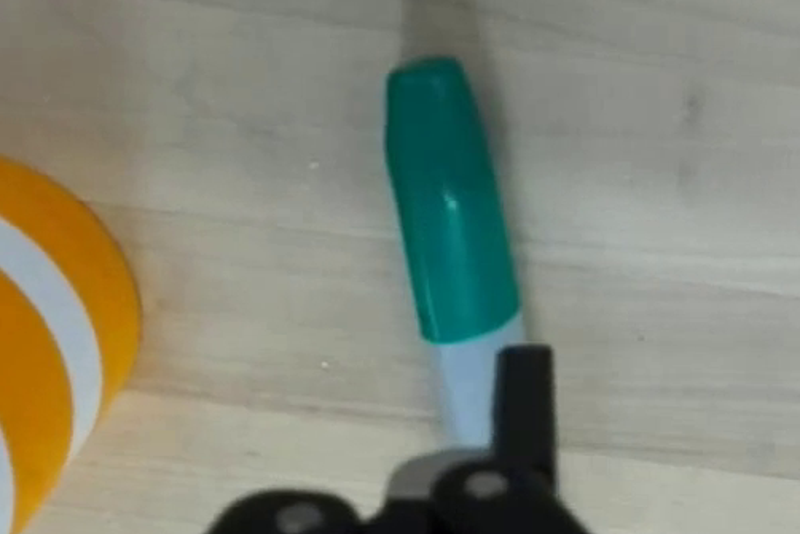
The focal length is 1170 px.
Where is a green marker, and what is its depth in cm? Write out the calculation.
Position in the image: (440, 168)
Opposite edges: (407, 261), (509, 242)
Size in pixels = sqrt((509 - 407)^2 + (261 - 242)^2) = 104 px
Physical size ≈ 2.0 cm
Distance from the camera = focal length * physical size / size in pixels = 1170 * 2.0 / 104 = 22.5 cm
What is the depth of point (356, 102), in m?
0.225
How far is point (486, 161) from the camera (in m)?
0.223
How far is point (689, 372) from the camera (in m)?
0.247
